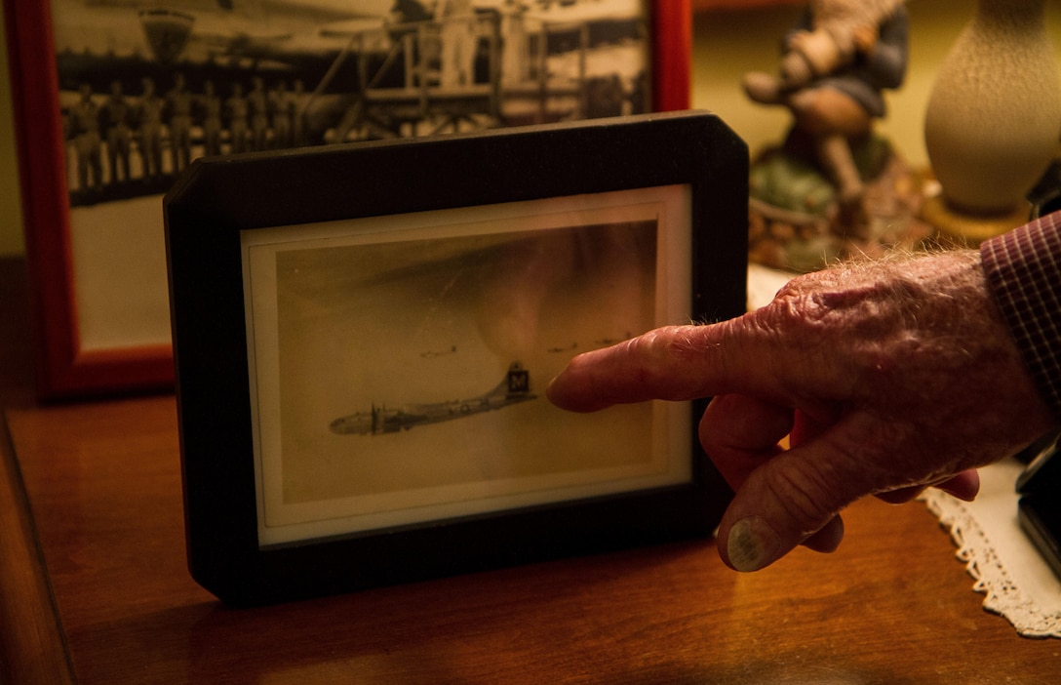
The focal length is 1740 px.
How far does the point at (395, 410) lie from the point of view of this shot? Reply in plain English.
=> 69.0 cm.
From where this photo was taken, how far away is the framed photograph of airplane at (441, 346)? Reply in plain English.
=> Looks like 69.1 cm.
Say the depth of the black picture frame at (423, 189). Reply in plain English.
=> The camera is 66.6 cm from the black picture frame at (423, 189).
